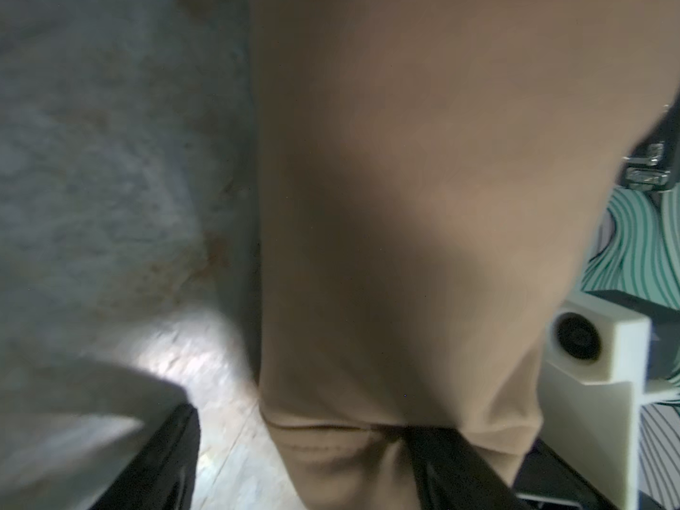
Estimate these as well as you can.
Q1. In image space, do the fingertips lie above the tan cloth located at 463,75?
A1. no

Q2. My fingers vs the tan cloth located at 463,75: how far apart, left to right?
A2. 2.5 cm to the right

